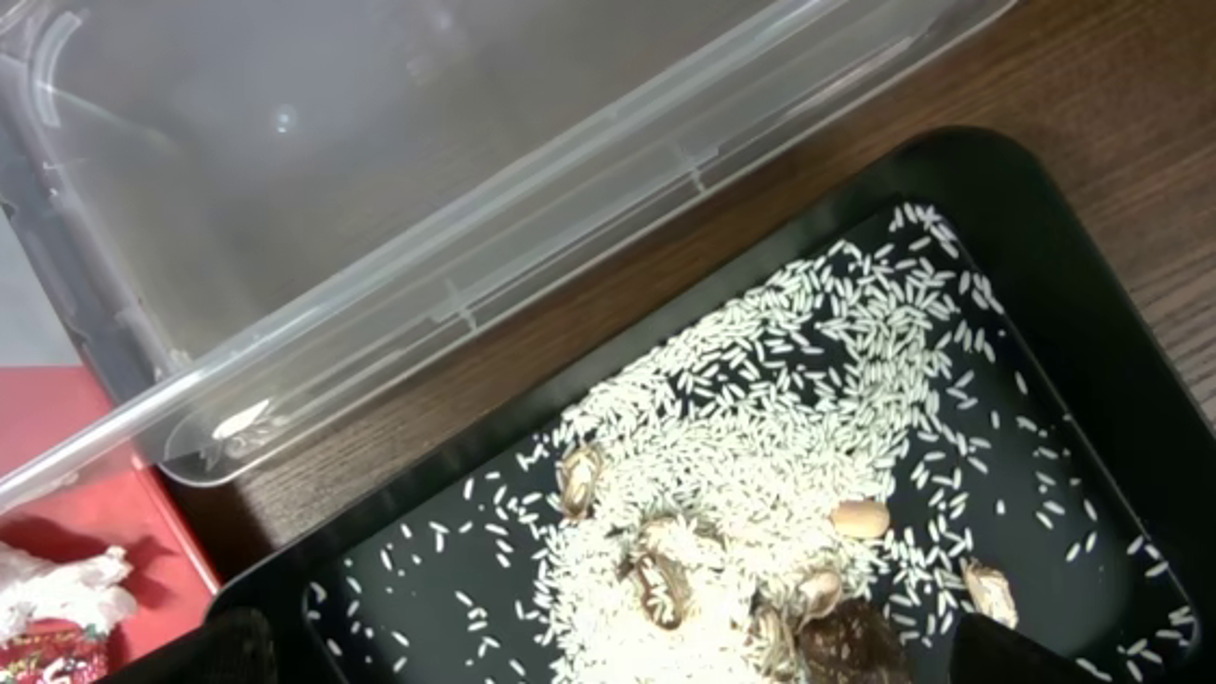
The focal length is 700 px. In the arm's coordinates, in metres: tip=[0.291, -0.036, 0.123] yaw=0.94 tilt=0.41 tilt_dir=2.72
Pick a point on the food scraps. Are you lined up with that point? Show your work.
Food scraps: pixel (790, 540)
Spot straight below the gripper: (646, 486)
Error right in the image: about 0.046 m
Error up in the image: about -0.016 m
Image right, in the arm's axes = (cos(yaw), sin(yaw)) = (cos(0.94), sin(0.94)) = (0.590, 0.808)
Image up, in the arm's axes = (-sin(yaw), cos(yaw)) = (-0.808, 0.590)
Move = error right * image right + error up * image up = 0.046 * (0.590, 0.808) + (-0.016) * (-0.808, 0.590) = (0.040, 0.028) m
New position = tip + move = (0.291, -0.036) + (0.040, 0.028) = (0.331, -0.008) m
Length of the move = sqrt(0.040^2 + 0.028^2) = 0.049 m
Lined up (within 0.02 m)? 0.049 >= 0.02, so no
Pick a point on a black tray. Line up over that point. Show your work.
Black tray: pixel (1134, 390)
Spot straight below the gripper: (646, 486)
Error right in the image: about 0.132 m
Error up in the image: about 0.033 m
Image right, in the arm's axes = (cos(yaw), sin(yaw)) = (cos(0.94), sin(0.94)) = (0.590, 0.808)
Image up, in the arm's axes = (-sin(yaw), cos(yaw)) = (-0.808, 0.590)
Move = error right * image right + error up * image up = 0.132 * (0.590, 0.808) + 0.033 * (-0.808, 0.590) = (0.051, 0.126) m
New position = tip + move = (0.291, -0.036) + (0.051, 0.126) = (0.342, 0.090) m
Length of the move = sqrt(0.051^2 + 0.126^2) = 0.136 m
Lined up to begin with (within 0.02 m)? 0.136 >= 0.02, so no
